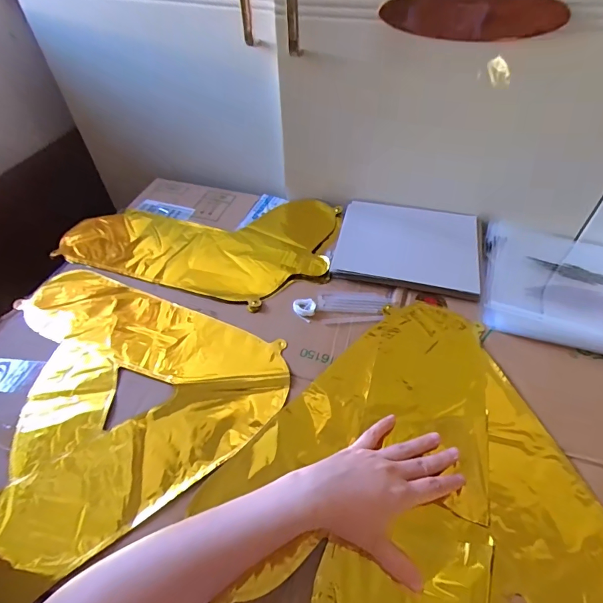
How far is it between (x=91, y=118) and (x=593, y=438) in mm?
1091

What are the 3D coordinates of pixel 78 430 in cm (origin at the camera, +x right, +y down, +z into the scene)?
(-23.5, 13.6, 41.5)

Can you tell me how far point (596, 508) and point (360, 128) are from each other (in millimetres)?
549

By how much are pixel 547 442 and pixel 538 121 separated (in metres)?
0.480

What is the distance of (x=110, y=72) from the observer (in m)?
0.919

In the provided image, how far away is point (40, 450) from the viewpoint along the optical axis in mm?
402

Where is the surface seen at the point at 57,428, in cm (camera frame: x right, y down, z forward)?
(-25.9, 13.5, 41.8)

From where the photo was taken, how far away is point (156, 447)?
1.300 feet

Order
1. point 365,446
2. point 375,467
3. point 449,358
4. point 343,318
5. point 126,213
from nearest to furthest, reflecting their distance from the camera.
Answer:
point 375,467 → point 365,446 → point 449,358 → point 343,318 → point 126,213

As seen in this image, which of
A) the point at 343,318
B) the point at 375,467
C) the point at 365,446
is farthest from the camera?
the point at 343,318

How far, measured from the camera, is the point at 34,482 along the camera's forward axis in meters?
0.386

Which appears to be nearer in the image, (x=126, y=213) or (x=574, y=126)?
(x=574, y=126)

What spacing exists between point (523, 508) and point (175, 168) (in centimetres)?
113.6

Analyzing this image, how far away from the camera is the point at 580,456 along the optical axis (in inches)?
15.44

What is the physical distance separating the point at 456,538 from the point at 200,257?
47.0cm

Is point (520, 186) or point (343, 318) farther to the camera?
point (520, 186)

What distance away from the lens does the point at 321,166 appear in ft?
2.079

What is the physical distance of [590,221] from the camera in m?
0.583

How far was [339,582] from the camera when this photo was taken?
32.9 centimetres

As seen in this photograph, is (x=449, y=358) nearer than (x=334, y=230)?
Yes

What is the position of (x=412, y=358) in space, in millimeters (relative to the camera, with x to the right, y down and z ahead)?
(129, 66, 459)

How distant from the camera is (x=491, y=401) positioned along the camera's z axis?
424 millimetres

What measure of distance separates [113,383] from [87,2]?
829 millimetres
